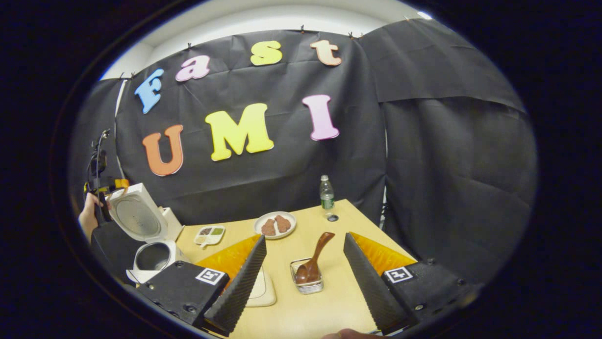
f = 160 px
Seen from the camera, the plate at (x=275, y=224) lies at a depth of 69.3 cm.
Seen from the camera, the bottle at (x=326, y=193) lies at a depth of 66.9 cm.
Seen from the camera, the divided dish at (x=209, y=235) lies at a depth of 61.6 cm.
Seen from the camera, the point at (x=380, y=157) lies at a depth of 97.9 cm.
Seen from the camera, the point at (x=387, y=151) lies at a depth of 96.6 cm.
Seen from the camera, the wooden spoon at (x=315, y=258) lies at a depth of 33.6 cm.
